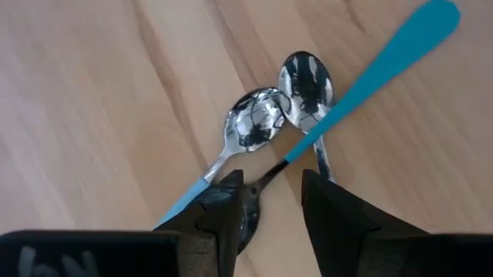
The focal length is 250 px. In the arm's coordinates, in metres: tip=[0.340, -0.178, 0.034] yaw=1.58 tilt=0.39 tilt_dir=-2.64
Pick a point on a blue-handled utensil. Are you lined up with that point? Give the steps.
Blue-handled utensil: at (385, 58)
Spot straight below the gripper: (278, 173)
Error right in the image: about 0.057 m
Error up in the image: about 0.061 m
Image right, in the arm's axes = (cos(yaw), sin(yaw)) = (cos(1.58), sin(1.58)) = (-0.009, 1.000)
Image up, in the arm's axes = (-sin(yaw), cos(yaw)) = (-1.000, -0.009)
Move = error right * image right + error up * image up = 0.057 * (-0.009, 1.000) + 0.061 * (-1.000, -0.009) = (-0.062, 0.056) m
Goal = tip + move = (0.340, -0.178) + (-0.062, 0.056) = (0.278, -0.122) m
Distance to move = sqrt((-0.062)^2 + 0.056^2) = 0.084 m
Lined up (within 0.02 m)? 0.084 >= 0.02, so no
